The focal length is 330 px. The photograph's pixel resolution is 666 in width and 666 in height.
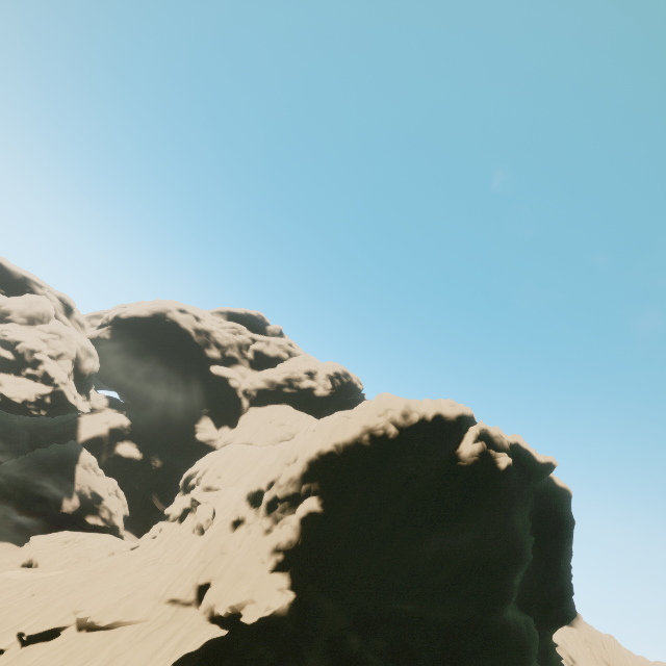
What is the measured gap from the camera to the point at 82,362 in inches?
2731

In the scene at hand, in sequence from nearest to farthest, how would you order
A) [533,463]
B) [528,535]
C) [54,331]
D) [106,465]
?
[528,535] → [533,463] → [54,331] → [106,465]

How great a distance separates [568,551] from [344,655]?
28.4 m

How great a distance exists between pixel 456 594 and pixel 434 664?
200 inches

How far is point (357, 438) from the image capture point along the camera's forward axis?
27422 mm

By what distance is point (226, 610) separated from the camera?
2072 centimetres

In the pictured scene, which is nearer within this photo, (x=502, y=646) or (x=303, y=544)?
(x=303, y=544)

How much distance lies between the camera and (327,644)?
75.1ft

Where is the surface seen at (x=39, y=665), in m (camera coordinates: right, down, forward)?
(-15.38, 17.39, 17.42)

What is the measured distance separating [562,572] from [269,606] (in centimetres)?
3175

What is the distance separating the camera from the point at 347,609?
25.2m

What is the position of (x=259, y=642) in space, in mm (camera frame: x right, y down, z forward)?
(-4568, 19276, 20734)

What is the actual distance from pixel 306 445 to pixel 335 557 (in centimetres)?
840

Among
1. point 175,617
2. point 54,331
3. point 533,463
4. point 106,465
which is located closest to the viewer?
point 175,617

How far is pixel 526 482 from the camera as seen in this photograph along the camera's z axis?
29297 millimetres

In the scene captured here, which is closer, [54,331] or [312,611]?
[312,611]

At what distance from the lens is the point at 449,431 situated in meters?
28.2

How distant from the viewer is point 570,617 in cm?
3406

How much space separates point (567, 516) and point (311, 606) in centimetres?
2949

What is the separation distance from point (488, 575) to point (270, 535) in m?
17.4

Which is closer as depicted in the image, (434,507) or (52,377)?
(434,507)

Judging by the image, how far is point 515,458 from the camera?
1168 inches

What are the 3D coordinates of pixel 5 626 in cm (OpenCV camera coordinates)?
(-2035, 1828, 2070)
